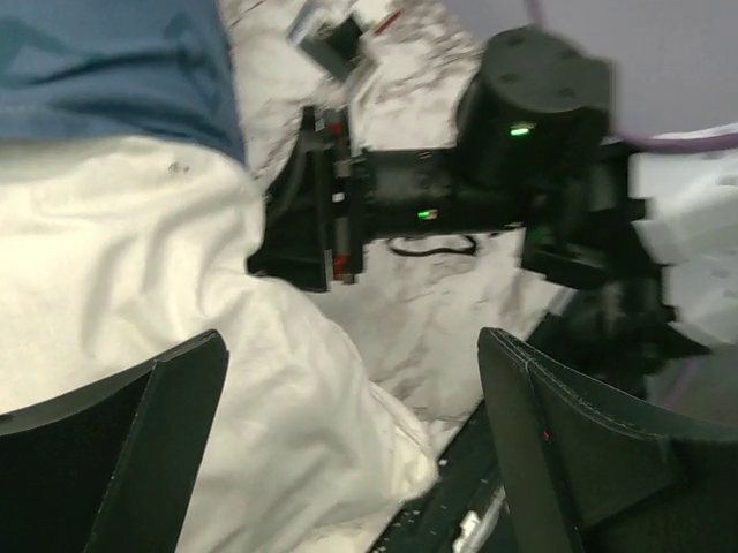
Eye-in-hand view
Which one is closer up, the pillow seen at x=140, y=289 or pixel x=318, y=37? The pillow seen at x=140, y=289.
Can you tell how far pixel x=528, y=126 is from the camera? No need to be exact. 21 cm.
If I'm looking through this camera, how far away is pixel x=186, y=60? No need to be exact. 22 cm.
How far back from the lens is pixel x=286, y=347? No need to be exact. 20 cm.
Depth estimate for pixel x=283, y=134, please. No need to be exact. 47 cm.
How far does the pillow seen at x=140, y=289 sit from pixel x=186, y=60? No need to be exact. 12 cm.
